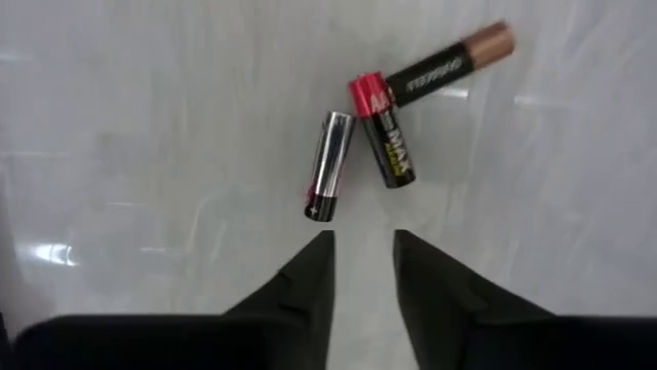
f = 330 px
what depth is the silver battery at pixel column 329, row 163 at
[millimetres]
137 millimetres.
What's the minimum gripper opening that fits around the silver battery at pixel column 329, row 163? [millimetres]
12 millimetres.
